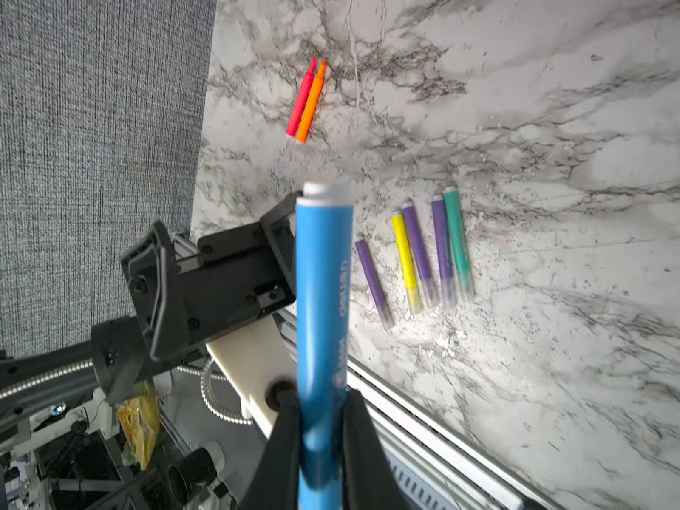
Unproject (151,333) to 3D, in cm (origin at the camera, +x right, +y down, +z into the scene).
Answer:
(-10.9, 4.2, 16.0)

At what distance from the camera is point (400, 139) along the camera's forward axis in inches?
15.41

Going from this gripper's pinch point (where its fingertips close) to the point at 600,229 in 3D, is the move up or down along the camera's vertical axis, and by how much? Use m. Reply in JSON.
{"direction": "up", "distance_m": 0.072}

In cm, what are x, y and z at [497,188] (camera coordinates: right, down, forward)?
(18.1, -7.3, 33.6)

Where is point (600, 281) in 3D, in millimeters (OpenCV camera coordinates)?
(259, 25, 298)

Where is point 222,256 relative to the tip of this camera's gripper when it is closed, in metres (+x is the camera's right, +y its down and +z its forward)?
(-0.083, -0.047, 0.110)

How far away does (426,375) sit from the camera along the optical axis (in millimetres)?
405

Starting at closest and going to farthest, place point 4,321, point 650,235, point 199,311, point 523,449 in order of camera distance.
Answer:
1. point 199,311
2. point 650,235
3. point 523,449
4. point 4,321

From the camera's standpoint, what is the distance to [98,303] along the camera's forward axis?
25.75 inches

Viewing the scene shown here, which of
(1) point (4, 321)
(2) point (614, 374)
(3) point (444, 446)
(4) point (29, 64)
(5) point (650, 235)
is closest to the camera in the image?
(5) point (650, 235)

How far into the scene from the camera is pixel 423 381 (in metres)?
0.408

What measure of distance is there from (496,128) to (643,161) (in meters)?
0.127

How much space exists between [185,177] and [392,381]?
660 mm

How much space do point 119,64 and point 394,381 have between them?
2.452ft

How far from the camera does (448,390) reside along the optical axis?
0.393 m

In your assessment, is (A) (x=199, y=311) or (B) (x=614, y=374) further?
(B) (x=614, y=374)

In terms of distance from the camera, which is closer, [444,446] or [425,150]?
[425,150]

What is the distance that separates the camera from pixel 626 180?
0.919 ft

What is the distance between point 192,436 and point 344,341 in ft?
3.132

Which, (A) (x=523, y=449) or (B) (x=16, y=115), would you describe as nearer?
(A) (x=523, y=449)

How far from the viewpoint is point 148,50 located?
1.852ft

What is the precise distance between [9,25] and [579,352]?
0.888 m

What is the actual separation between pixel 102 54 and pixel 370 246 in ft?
1.999

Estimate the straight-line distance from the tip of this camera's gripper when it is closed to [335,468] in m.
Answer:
0.016

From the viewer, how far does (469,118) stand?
343 millimetres

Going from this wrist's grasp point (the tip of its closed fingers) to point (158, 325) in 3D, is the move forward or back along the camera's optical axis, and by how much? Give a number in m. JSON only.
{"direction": "forward", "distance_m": 0.053}

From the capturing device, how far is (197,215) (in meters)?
0.679
